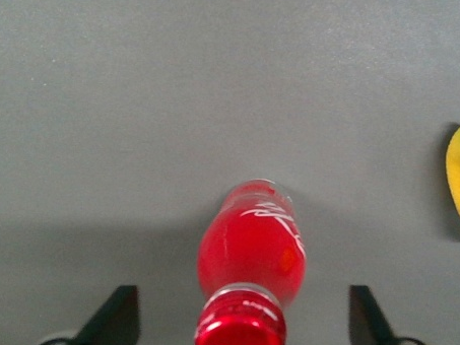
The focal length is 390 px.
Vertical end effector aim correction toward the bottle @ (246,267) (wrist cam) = up
